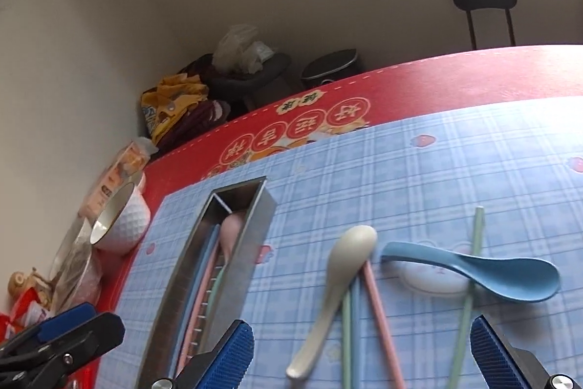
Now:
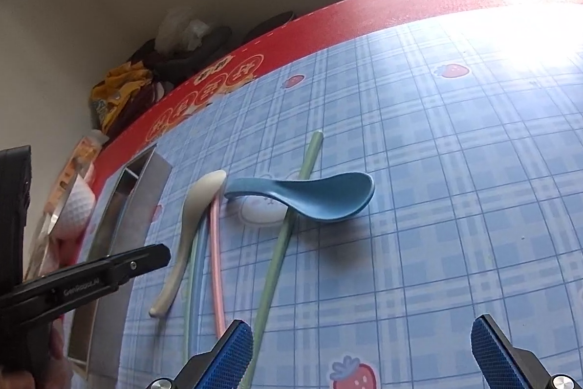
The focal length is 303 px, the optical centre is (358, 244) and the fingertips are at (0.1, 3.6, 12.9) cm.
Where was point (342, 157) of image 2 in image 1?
[507, 237]
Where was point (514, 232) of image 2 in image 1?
out of view
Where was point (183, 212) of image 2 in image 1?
[328, 264]
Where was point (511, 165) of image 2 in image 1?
out of view
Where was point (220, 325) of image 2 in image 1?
out of view
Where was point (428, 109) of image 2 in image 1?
[570, 202]
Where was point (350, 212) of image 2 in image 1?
[545, 296]
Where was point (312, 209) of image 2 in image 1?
[503, 289]
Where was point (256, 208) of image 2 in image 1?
[423, 275]
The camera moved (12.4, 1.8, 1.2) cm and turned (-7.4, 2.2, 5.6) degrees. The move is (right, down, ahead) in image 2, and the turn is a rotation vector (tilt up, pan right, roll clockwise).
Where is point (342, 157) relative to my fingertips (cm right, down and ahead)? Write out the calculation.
Match in image 1: (507, 237)
Lens distortion: too large to triangulate
Depth by eye ≈ 21.8 cm
Right of the camera ≈ -1.2 cm
Down from the camera ≈ -6.5 cm
Offset = (right, down, depth) − fingertips = (-1.2, -6.5, 21.8) − (0.1, 3.6, 12.9) = (-1.3, -10.1, 8.9) cm
Between the fingers? no
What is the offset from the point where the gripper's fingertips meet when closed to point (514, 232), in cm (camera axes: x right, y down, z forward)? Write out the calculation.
Match in image 1: out of view, so can't triangulate
Depth by eye ≈ 14.9 cm
Right of the camera ≈ 8.5 cm
Down from the camera ≈ -0.7 cm
Offset = (right, down, depth) − fingertips = (8.5, -0.7, 14.9) − (0.1, 3.6, 12.9) = (8.4, -4.3, 2.0) cm
Between the fingers? no
